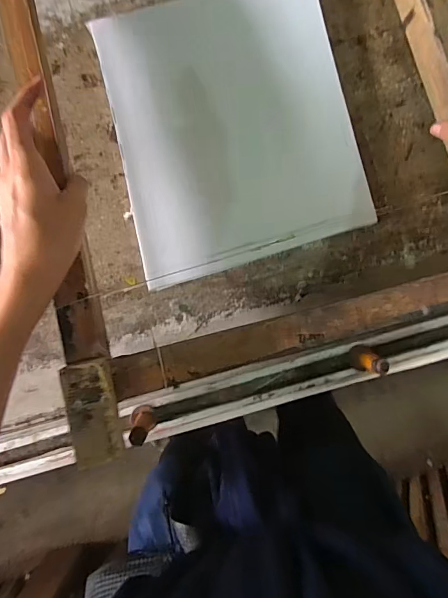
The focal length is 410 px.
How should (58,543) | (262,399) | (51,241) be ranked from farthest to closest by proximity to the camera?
(58,543) → (262,399) → (51,241)

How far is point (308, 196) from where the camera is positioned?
38.8cm

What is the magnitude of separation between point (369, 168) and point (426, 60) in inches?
4.39

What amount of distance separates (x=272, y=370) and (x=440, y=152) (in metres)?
0.274

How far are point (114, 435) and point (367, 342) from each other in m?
0.218

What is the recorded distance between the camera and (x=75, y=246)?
0.290 meters

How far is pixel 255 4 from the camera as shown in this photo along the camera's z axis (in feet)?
1.241

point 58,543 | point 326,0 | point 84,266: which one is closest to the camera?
point 84,266

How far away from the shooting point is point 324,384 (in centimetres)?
36.1

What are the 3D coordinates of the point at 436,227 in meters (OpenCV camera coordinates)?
(0.208, -0.073, 0.399)

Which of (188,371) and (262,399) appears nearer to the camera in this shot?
(188,371)

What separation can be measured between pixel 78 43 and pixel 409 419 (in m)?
1.245

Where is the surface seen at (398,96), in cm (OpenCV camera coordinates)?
(17.8, -20.9, 40.1)

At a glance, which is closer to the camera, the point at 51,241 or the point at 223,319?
the point at 51,241

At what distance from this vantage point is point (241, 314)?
0.393 meters

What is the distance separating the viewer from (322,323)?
0.320 m

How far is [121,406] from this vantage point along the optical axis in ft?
1.154

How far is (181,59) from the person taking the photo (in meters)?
0.374

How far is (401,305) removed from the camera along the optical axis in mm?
330

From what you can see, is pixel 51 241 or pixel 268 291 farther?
pixel 268 291

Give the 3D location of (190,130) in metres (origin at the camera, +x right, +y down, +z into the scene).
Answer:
(-0.033, -0.164, 0.379)

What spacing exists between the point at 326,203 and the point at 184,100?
170 mm

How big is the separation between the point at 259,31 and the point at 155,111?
0.436 ft
